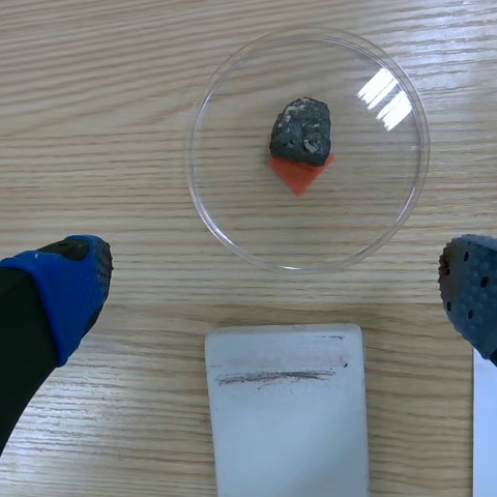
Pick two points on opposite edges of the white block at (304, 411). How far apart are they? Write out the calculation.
True span ~ 6.1 cm
Opposite edges: (210, 415), (365, 409)
Apparent span = sqrt((365 - 210)**2 + (415 - 409)**2) = 155 px
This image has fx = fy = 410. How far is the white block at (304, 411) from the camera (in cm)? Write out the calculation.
Depth = focal length * true span / apparent span = 410 * 6.1 / 155 = 16.1 cm
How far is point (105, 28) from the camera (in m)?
0.171
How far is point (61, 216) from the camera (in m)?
0.181
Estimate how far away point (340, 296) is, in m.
0.166
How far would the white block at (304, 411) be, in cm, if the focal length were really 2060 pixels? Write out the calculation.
Depth = focal length * true span / apparent span = 2060 * 6.1 / 155 = 81.1 cm
